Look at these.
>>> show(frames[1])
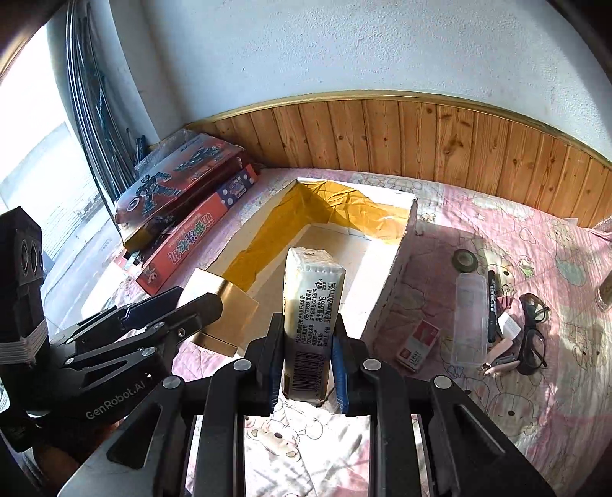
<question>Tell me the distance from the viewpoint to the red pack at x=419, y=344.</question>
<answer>27.4 cm</answer>
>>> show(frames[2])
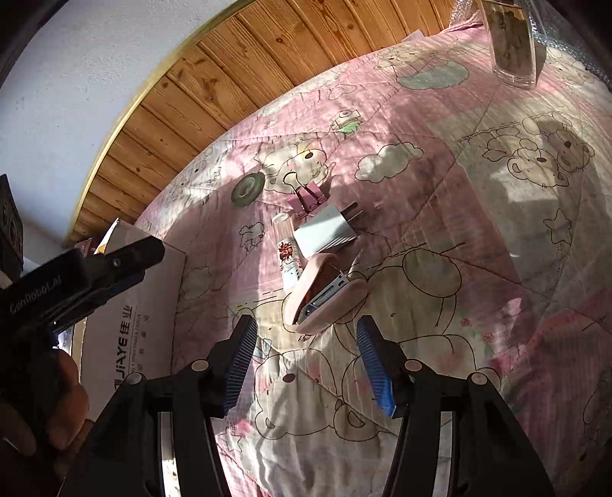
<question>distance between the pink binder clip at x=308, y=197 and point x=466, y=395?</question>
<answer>20.0 cm</answer>
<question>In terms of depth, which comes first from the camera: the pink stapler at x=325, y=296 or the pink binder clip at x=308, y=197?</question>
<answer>the pink stapler</answer>
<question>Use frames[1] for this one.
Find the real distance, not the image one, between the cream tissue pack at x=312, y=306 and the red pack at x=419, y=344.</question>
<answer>24.9 cm</answer>
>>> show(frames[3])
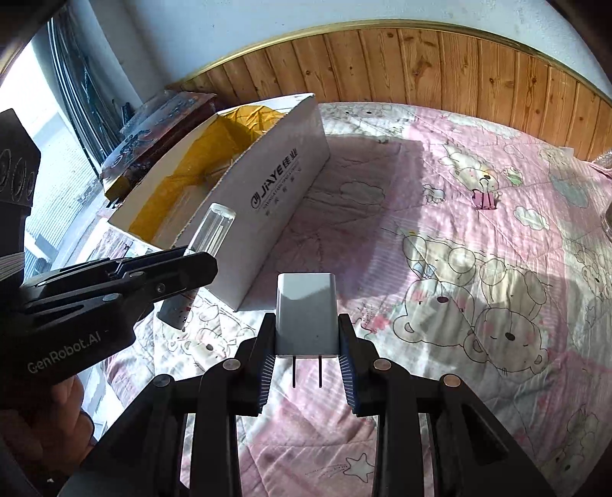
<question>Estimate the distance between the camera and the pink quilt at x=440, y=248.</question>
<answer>23.3 cm</answer>
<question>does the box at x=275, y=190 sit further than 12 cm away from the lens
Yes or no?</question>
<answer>yes</answer>
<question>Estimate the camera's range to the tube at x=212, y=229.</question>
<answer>14.0 cm</answer>
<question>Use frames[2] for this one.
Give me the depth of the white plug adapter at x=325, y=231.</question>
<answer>17.8 cm</answer>
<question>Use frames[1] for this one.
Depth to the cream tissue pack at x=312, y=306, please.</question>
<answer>9.8 cm</answer>
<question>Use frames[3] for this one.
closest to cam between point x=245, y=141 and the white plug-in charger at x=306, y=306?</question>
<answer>the white plug-in charger at x=306, y=306</answer>
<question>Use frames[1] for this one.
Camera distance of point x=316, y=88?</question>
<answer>49.2 cm</answer>
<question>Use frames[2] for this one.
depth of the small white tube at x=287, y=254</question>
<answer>20.3 cm</answer>
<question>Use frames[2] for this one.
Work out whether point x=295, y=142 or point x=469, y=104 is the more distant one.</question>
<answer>point x=295, y=142</answer>
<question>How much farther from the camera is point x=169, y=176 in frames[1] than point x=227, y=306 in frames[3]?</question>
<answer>40.3 cm</answer>
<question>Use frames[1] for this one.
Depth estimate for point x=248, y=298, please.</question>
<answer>16.8 cm</answer>
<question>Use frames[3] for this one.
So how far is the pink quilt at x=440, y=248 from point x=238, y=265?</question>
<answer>22.2 cm</answer>
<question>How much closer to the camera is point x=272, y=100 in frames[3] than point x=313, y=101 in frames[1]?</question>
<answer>19.9 cm</answer>
